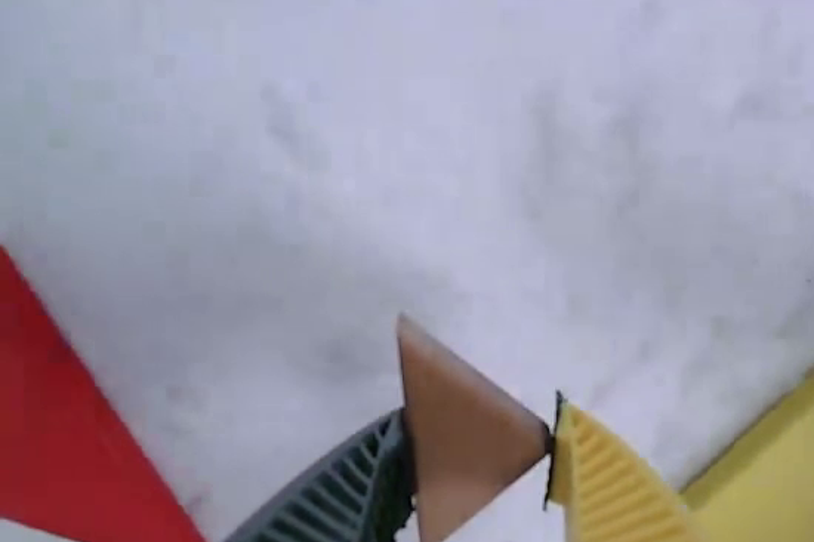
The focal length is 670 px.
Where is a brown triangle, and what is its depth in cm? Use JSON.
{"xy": [452, 434], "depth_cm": 11.3}
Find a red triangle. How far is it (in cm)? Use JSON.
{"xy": [67, 434], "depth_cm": 15.3}
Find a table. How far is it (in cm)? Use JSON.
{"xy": [489, 136], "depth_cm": 12.8}
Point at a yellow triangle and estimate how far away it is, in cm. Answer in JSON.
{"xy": [776, 479], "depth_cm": 16.0}
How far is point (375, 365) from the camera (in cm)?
15.3
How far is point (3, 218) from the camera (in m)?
0.14
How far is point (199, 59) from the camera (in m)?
0.12
